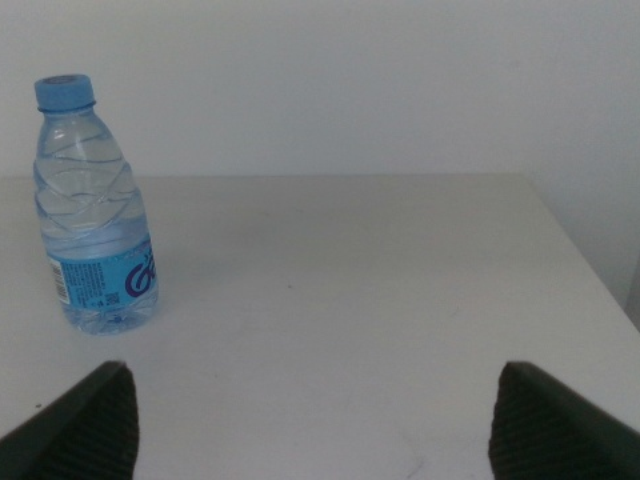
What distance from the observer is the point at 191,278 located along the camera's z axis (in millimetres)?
463

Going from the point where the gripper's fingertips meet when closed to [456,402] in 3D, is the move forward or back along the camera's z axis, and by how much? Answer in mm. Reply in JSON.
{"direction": "forward", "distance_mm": 225}

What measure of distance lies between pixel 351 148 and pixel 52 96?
1.182 ft

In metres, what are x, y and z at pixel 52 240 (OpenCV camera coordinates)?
(-0.165, 0.000, 0.365)

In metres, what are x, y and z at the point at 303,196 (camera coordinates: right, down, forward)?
(-0.017, -0.043, 0.602)

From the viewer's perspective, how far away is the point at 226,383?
357mm

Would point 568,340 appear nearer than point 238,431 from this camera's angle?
No

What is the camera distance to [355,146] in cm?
63.8

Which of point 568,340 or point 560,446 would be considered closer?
point 560,446

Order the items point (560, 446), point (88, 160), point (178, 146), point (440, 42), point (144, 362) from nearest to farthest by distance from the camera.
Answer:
point (560, 446) → point (88, 160) → point (144, 362) → point (440, 42) → point (178, 146)

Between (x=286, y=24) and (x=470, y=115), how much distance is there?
0.674 feet

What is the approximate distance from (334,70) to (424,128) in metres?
0.11

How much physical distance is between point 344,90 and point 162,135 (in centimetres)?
19.7

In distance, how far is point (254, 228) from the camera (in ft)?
1.77

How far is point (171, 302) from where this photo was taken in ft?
1.42

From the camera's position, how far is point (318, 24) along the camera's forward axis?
0.58 metres

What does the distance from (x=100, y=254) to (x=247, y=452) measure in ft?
0.50

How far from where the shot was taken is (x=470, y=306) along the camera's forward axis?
0.43 metres

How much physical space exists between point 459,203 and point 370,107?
0.437 feet

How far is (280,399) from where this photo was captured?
0.34 meters

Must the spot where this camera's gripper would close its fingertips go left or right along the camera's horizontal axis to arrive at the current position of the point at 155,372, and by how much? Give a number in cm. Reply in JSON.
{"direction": "left", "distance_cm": 10.1}

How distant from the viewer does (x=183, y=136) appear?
24.88 inches

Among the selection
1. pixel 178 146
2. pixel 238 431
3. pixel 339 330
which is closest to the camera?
pixel 238 431

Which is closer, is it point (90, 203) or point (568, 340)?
point (90, 203)

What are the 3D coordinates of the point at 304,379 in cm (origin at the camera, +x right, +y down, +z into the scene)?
(-0.9, 8.3, 36.0)

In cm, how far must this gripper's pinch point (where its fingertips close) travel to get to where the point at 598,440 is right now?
5.0

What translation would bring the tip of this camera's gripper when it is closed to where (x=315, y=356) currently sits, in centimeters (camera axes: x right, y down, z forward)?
(-0.3, 4.2, 26.0)
